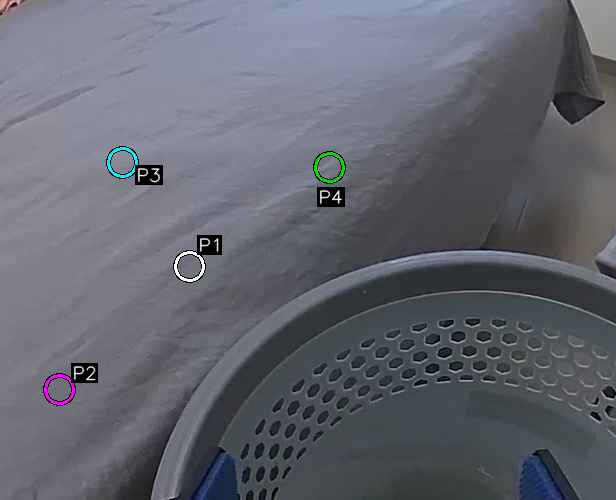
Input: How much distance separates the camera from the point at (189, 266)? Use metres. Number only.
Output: 0.274
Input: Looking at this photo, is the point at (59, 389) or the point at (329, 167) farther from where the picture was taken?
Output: point at (329, 167)
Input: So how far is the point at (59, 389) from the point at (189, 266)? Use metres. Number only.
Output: 0.094
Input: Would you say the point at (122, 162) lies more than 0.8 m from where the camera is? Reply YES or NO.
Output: NO.
